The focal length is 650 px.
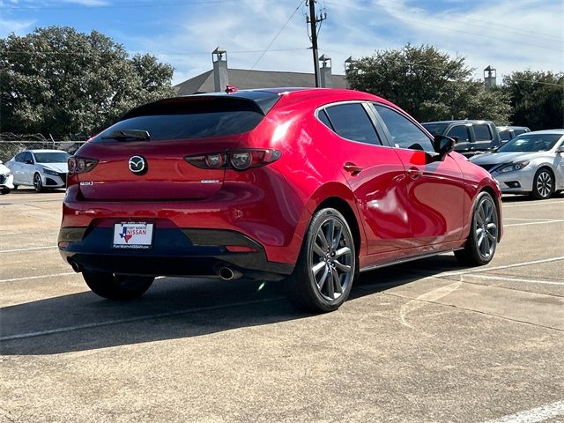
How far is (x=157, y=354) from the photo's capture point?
3.64 metres

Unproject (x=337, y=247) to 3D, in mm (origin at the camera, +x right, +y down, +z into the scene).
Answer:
(393, 255, 4613)

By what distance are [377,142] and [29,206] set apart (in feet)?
39.4

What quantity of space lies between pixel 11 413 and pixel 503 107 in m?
54.9

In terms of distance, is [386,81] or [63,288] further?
[386,81]

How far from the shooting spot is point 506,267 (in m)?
6.27

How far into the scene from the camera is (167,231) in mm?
4148

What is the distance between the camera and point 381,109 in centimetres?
556

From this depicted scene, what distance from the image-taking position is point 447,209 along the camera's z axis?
5836 mm

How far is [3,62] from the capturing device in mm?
48781

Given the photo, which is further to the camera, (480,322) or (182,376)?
(480,322)

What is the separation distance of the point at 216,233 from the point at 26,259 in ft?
13.9

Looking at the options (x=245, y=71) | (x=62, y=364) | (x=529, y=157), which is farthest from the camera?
(x=245, y=71)

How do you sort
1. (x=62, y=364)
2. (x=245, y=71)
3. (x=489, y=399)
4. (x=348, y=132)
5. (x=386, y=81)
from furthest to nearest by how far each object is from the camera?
(x=245, y=71) → (x=386, y=81) → (x=348, y=132) → (x=62, y=364) → (x=489, y=399)

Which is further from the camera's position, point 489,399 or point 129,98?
point 129,98

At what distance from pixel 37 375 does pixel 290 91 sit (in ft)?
8.69

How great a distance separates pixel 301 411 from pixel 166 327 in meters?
1.70

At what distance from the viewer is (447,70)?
51.9 metres

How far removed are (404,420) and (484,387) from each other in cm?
60

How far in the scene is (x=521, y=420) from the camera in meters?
2.67

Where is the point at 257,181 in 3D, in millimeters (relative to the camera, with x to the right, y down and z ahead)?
(-152, -186, 4062)

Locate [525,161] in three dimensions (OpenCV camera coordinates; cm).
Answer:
(529, -108, 1404)

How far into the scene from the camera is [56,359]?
142 inches
